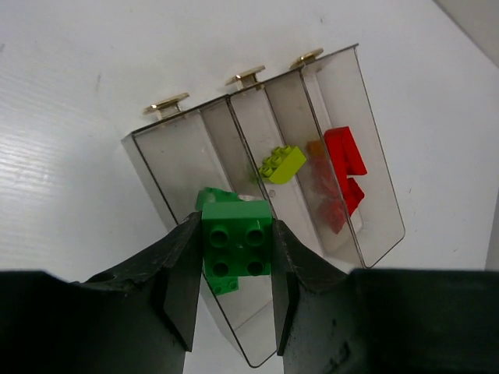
Give me the depth of the green lego near (236, 227). Roughly is fine. Tell me briefly.
Answer:
About 14 cm.
